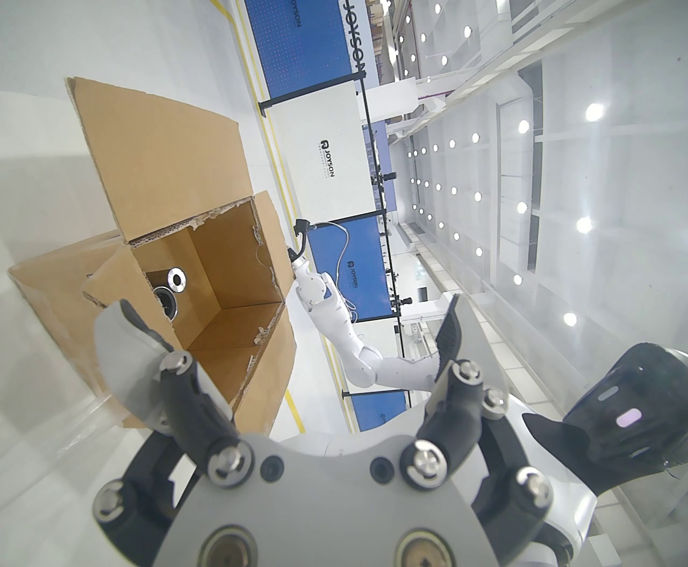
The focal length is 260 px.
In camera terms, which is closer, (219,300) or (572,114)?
(219,300)

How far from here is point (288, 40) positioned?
2.435 metres

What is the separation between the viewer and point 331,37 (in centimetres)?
237.9

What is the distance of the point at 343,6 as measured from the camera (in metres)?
2.303

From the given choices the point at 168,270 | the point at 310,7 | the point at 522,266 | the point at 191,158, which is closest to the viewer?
the point at 191,158

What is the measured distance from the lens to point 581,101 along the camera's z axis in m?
3.629

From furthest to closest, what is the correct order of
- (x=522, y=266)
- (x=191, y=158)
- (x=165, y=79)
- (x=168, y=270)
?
(x=522, y=266) → (x=165, y=79) → (x=168, y=270) → (x=191, y=158)

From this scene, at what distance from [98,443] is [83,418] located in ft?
0.127

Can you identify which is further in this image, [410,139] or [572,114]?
[410,139]

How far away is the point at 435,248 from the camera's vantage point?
311.50 inches

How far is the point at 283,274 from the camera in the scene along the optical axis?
571mm

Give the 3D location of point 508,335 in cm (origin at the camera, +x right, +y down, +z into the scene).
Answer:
(433.4, 113.7, 608.7)

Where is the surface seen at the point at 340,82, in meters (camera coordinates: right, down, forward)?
(0.118, -2.075, 2.524)

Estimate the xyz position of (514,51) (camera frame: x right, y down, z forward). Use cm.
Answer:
(308.3, -392.6, 388.9)

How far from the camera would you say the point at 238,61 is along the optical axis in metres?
2.366

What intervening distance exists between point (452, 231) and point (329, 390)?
628.0 centimetres

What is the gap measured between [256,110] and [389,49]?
225.59 inches

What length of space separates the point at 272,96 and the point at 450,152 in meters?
6.233

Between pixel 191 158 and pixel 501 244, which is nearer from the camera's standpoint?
pixel 191 158

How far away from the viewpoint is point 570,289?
454.6 cm

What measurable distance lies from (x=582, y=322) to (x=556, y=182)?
8.459 ft

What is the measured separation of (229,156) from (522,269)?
22.436 ft

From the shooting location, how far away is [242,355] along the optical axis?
41.6 centimetres
